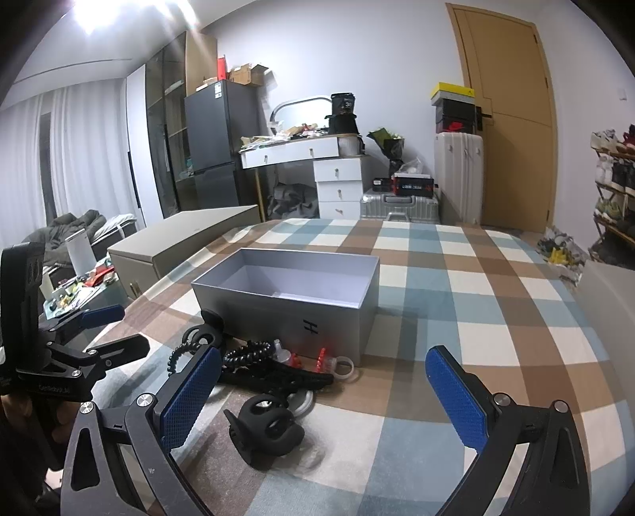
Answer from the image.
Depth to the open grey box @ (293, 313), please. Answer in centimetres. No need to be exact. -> Approximately 20cm.
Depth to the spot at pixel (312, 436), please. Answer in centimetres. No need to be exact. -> Approximately 15cm.
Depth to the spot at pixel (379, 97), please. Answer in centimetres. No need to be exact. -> Approximately 156cm.
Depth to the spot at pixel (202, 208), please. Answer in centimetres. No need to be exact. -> Approximately 204cm.
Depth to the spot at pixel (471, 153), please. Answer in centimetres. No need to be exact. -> Approximately 118cm.
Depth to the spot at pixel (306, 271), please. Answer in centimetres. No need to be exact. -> Approximately 30cm.
